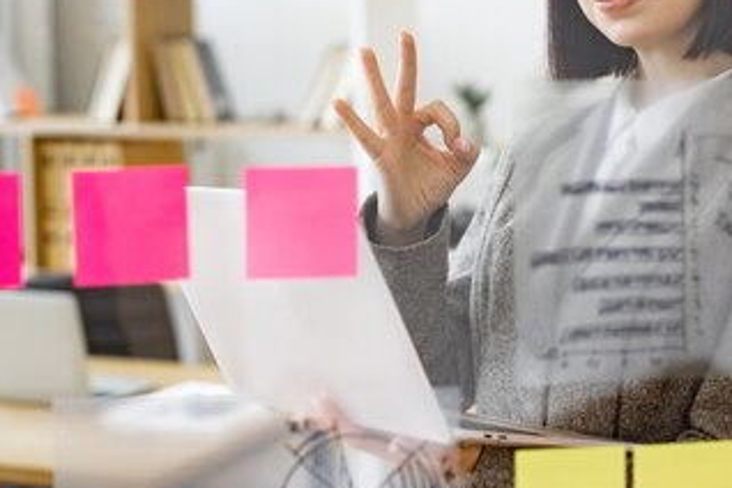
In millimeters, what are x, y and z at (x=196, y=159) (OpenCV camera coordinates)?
(-383, -191, 3493)

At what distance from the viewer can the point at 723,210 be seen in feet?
3.82

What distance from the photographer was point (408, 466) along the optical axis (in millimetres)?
1216

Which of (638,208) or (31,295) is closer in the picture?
(638,208)

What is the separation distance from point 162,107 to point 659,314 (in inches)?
92.1

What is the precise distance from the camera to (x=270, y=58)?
3.65m

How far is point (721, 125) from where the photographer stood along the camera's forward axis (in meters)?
1.15

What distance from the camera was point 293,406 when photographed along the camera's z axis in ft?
3.88

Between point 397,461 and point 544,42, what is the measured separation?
1.16 feet

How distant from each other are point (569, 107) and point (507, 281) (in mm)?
143

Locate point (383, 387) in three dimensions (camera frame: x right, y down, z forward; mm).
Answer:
(13, 106, 1129)

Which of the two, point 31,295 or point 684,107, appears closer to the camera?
point 684,107

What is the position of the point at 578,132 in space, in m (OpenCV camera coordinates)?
(0.16, -0.09, 1.17)

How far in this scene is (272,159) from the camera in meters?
3.44

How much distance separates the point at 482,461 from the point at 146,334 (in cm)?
140

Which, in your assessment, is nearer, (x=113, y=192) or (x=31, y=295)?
(x=113, y=192)

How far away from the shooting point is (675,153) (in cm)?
117

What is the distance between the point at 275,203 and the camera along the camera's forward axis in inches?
45.0

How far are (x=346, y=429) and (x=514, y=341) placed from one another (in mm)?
145

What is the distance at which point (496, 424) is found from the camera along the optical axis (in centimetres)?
116

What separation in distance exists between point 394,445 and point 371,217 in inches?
7.0
